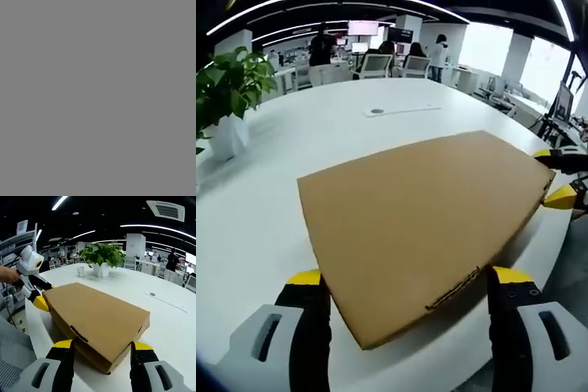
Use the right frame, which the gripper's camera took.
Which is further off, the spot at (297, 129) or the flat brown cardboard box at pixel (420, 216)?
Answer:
the spot at (297, 129)
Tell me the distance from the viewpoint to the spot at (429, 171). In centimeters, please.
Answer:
around 15.6 centimeters
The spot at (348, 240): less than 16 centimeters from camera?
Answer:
yep
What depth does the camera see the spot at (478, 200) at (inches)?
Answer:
around 5.0 inches
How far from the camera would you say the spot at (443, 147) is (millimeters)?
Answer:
around 189 millimeters
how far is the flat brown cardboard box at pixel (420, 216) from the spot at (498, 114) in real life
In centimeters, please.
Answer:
around 85.3 centimeters
